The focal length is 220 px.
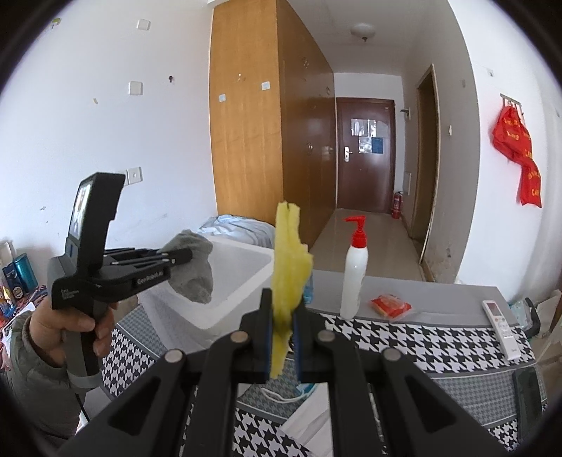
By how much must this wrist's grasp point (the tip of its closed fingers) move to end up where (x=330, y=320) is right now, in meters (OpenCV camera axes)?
(0.095, 0.122, 0.261)

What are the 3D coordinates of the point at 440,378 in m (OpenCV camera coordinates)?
(0.258, 0.224, 0.219)

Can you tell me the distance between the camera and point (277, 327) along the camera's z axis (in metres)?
0.10

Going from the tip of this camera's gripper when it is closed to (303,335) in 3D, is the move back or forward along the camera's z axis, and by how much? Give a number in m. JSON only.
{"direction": "back", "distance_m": 0.049}

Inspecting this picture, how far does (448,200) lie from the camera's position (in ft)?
4.25

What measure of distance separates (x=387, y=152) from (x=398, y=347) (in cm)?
364.1

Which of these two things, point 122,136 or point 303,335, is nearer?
point 303,335

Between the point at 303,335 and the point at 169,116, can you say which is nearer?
the point at 303,335

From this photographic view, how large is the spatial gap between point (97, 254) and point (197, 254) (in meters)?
0.15

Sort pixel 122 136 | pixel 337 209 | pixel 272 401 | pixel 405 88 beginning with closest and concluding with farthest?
1. pixel 272 401
2. pixel 122 136
3. pixel 405 88
4. pixel 337 209

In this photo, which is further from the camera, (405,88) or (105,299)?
(405,88)

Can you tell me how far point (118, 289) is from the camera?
4.83 inches

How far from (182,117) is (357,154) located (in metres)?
3.01

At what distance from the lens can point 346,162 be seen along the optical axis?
3482 millimetres

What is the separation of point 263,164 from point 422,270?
5.836 ft

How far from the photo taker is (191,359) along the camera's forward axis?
0.07 meters

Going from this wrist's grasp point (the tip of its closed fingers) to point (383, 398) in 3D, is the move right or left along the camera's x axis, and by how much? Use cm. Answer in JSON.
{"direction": "right", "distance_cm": 3.3}

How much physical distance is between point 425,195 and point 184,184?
2606mm

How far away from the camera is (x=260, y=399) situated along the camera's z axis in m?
0.24

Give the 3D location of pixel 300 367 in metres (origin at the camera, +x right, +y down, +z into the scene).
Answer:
(0.007, 0.046, 0.068)

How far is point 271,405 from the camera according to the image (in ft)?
0.77

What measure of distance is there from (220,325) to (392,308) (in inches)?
13.21

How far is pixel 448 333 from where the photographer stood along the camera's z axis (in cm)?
29.9

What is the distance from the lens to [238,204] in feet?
5.32

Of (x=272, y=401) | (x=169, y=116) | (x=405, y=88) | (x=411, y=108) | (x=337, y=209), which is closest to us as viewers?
(x=272, y=401)

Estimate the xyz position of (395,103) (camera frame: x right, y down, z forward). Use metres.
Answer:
(1.919, -2.285, 2.719)

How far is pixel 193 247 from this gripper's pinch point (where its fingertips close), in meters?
0.18
